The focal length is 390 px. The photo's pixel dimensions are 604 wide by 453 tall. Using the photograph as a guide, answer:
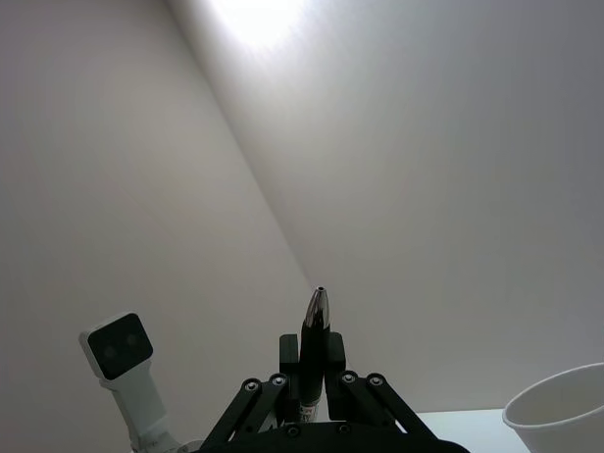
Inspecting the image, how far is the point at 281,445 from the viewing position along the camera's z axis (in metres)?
0.102

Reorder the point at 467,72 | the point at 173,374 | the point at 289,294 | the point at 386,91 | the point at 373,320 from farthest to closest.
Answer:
the point at 289,294 > the point at 373,320 > the point at 173,374 > the point at 386,91 > the point at 467,72

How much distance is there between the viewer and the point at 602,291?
16.03 inches

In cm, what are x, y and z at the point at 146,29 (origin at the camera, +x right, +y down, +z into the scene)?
(-34.8, -44.1, 86.1)

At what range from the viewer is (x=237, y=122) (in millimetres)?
1004

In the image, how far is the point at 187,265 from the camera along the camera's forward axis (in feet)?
2.503

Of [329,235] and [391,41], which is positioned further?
[329,235]

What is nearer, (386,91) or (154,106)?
(386,91)

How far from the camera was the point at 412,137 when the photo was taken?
21.96 inches

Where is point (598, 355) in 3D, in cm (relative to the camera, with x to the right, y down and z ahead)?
(33.5, 14.6, 43.2)

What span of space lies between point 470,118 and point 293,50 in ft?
1.243

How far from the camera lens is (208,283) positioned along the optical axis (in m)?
0.779

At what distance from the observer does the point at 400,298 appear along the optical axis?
0.695 meters

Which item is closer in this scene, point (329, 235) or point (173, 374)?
point (173, 374)

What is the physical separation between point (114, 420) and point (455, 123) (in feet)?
2.218

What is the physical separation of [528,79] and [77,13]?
833 millimetres

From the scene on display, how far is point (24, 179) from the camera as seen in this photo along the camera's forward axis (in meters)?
0.635

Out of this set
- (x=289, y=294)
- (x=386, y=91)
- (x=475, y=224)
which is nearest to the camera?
(x=475, y=224)

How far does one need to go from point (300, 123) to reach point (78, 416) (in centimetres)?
63.3

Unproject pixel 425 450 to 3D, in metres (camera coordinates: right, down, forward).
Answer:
(0.032, 0.058, 0.098)

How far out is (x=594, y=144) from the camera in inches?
14.62

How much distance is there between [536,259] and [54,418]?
705 mm

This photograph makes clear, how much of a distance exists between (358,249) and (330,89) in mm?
301
